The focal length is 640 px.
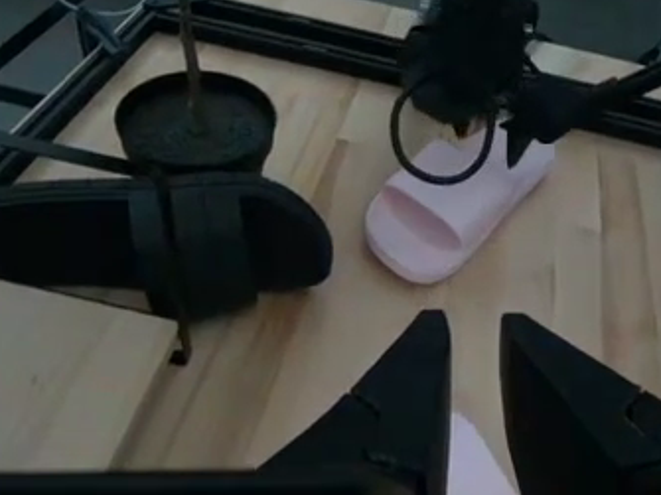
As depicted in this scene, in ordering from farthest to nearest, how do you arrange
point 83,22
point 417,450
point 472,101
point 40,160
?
1. point 83,22
2. point 40,160
3. point 472,101
4. point 417,450

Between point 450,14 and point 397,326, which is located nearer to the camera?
point 450,14

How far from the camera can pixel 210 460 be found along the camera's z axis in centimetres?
43.0

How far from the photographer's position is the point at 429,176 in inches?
21.40

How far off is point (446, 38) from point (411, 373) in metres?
0.423

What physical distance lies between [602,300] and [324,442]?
0.542 meters

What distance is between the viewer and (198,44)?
2.539 ft

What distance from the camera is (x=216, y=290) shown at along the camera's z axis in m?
0.464

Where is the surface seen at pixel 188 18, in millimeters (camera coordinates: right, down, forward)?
(-99, -163, 467)

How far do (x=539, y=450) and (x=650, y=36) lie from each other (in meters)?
2.902

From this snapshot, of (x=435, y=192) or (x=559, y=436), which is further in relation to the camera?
(x=435, y=192)

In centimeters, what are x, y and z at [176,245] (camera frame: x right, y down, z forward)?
(-10.0, -0.2, 44.3)

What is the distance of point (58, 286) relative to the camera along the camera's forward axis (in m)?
0.485

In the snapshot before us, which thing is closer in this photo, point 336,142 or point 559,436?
point 559,436

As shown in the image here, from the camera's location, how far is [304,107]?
70.4 centimetres

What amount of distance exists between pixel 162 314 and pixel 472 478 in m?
0.236

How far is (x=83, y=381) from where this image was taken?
1.367ft

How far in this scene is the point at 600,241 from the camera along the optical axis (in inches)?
23.48

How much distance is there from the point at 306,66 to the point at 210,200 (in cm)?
36.2

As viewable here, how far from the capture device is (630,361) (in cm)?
50.3

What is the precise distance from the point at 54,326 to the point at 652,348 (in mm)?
458

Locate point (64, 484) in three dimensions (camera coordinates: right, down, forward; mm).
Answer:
(-14, 13, 37)

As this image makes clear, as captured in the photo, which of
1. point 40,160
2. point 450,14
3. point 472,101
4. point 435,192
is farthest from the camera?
point 40,160
